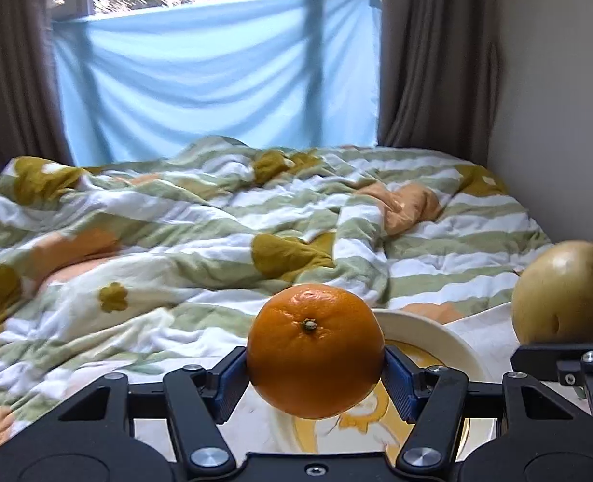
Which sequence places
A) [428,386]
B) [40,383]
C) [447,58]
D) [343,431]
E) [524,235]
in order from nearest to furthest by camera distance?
[428,386], [343,431], [40,383], [524,235], [447,58]

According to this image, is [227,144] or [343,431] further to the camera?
[227,144]

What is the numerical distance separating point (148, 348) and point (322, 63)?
119.9 centimetres

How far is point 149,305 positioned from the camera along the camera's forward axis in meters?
0.65

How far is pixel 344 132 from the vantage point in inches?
58.19

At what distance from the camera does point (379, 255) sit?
734mm

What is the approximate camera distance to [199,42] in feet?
3.91

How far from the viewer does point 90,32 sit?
107.1 centimetres

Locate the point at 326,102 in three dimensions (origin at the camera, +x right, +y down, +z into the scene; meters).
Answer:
(0.116, -0.568, 1.395)

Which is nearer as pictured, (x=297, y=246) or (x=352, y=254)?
(x=352, y=254)

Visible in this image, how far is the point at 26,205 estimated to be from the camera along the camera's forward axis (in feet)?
2.63

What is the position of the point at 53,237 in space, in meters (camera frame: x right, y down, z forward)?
(-0.581, -0.021, 0.719)

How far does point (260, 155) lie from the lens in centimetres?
116.1

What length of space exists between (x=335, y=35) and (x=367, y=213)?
86.6 cm

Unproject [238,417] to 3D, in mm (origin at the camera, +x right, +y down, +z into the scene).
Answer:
(-53, 156, 290)

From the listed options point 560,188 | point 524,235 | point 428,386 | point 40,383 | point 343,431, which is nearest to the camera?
point 428,386

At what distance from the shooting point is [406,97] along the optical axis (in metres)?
1.24

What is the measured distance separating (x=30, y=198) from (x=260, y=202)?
0.67 meters

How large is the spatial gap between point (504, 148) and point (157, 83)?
1.35 meters

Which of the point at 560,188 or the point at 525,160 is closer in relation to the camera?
the point at 560,188

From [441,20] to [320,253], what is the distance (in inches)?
39.75

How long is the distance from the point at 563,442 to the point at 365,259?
0.61 metres

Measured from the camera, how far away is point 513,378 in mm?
83
